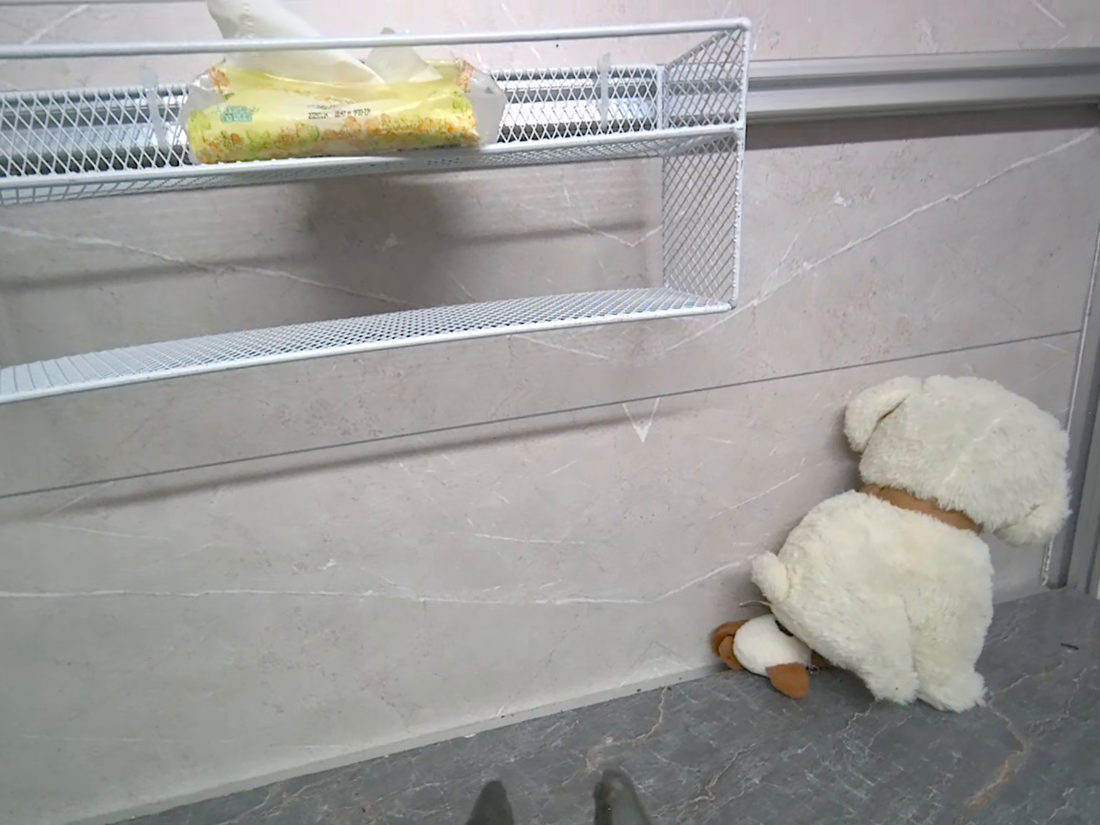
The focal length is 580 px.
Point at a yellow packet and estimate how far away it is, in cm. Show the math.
Location: (256, 115)
Edges: (186, 112), (474, 110)
Size in the image = sqrt((474 - 186)^2 + (112 - 110)^2) = 288 px
Real size ≈ 11.9 cm
Distance from the camera = focal length * real size / size in the image = 580 * 11.9 / 288 = 24.0 cm
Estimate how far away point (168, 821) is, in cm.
40.3
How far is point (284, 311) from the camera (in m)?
0.383
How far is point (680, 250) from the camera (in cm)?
37.9
